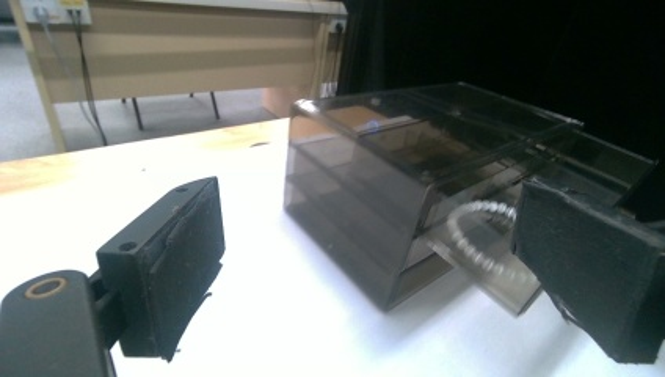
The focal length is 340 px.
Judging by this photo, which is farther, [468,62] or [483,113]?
[468,62]

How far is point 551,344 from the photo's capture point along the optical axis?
0.24 m

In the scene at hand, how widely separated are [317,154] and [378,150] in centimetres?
5.7

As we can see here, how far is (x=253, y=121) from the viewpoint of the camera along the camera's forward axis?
2093 mm

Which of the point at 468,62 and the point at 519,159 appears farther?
the point at 468,62

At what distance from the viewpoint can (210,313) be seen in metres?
0.21

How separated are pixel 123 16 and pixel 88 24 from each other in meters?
0.11

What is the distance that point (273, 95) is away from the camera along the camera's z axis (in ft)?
7.15

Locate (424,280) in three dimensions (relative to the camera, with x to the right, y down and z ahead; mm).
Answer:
(67, 67, 248)

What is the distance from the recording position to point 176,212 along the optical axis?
7.6cm

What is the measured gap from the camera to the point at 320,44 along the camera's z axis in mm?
1690

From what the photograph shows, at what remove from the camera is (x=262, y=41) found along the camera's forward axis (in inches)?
60.57

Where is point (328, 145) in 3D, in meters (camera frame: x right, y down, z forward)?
(-0.003, -0.030, 0.235)

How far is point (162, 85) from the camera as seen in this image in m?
1.39

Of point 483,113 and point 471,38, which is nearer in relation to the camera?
point 483,113

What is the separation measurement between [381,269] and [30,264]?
9.29 inches

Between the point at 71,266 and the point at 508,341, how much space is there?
0.30 metres

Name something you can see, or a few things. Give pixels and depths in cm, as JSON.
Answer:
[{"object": "wooden desk", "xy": [181, 47], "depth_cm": 136.1}]
